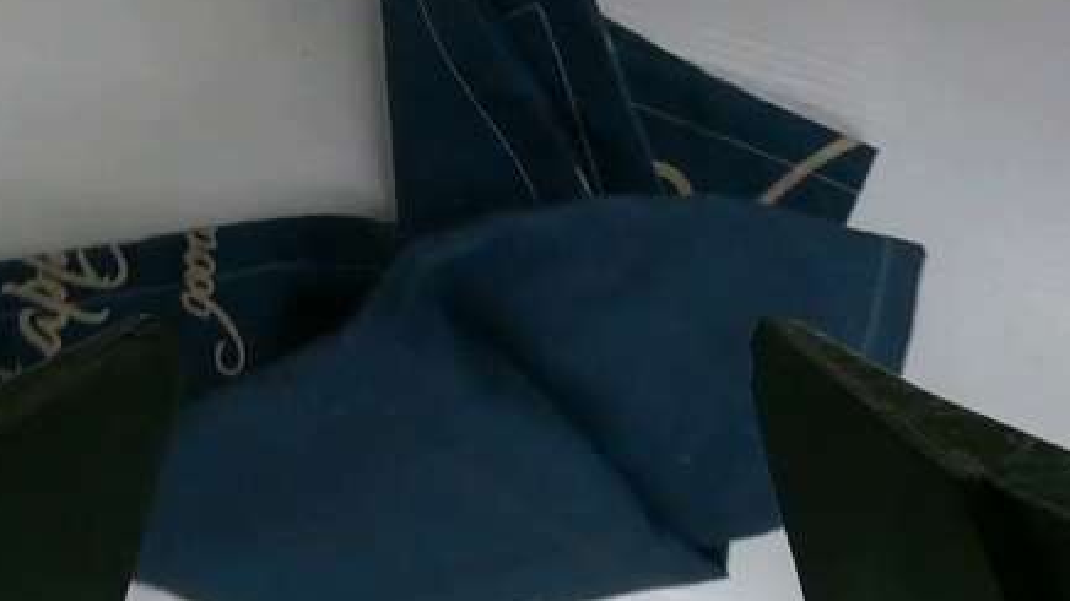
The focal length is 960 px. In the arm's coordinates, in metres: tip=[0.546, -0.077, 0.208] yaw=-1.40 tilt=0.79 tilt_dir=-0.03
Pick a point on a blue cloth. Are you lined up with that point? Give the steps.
Blue cloth: at (489, 415)
Where the gripper would land, going straight down: (413, 267)
Error right in the picture ≈ 0.018 m
Error up in the picture ≈ -0.038 m
Picture right, in the arm's axes = (cos(yaw), sin(yaw)) = (cos(-1.40), sin(-1.40)) = (0.170, -0.985)
Picture up, in the arm's axes = (-sin(yaw), cos(yaw)) = (0.985, 0.170)
Move = error right · picture right + error up · picture up = 0.018 · (0.170, -0.985) + (-0.038) · (0.985, 0.170) = (-0.034, -0.024) m
New position = tip + move = (0.546, -0.077) + (-0.034, -0.024) = (0.512, -0.101) m
Distance to move = √((-0.034)² + (-0.024)²) = 0.042 m
Lined up (within 0.02 m)? 0.042 ≥ 0.02, so no
